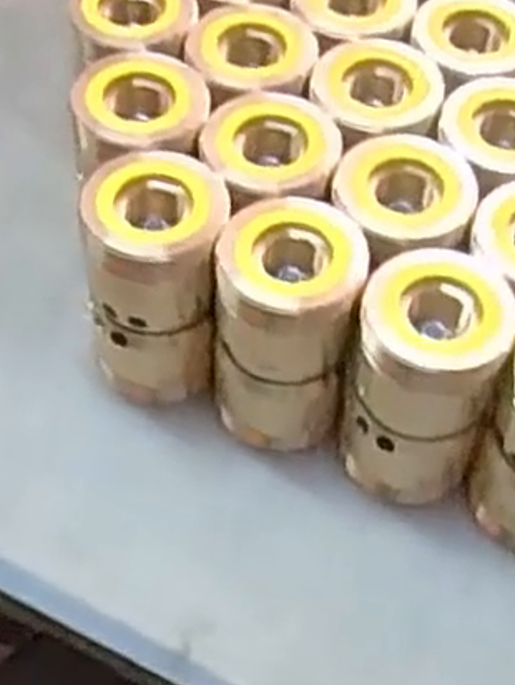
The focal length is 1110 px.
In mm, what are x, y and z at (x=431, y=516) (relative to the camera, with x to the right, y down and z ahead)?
(52, 52, 330)

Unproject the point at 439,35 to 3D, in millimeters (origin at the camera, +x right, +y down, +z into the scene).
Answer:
(59, -100, 360)

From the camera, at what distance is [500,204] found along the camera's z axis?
12.31 inches

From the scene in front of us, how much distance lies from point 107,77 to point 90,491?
0.125 m

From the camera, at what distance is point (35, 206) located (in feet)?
1.324

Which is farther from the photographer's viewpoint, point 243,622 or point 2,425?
point 2,425

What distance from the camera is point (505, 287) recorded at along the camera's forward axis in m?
0.295

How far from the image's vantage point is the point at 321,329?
0.972ft

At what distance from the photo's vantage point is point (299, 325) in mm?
292

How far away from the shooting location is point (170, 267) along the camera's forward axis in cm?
29.9

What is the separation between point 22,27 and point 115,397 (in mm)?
181

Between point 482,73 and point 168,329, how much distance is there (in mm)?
129

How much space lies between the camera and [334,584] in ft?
1.027

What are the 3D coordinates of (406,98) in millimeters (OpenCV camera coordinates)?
(46, -75, 341)

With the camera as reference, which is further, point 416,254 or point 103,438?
point 103,438

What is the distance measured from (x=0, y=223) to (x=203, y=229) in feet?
0.397

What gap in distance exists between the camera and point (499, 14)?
0.367 m

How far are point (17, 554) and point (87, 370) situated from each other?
6.6 cm

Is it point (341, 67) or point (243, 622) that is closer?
point (243, 622)

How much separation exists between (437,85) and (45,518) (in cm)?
17.8

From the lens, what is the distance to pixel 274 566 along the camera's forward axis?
317 mm
